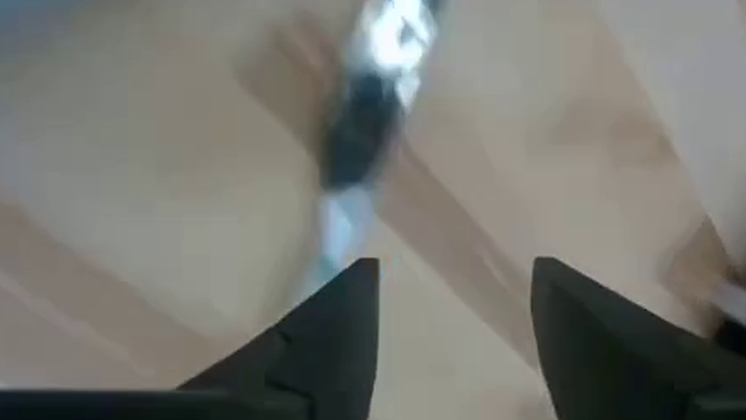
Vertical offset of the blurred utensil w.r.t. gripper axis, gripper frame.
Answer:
That's 36 mm up, gripper frame.
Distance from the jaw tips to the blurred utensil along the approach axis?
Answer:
48 mm more.
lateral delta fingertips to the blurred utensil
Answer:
That's 17 mm to the left.
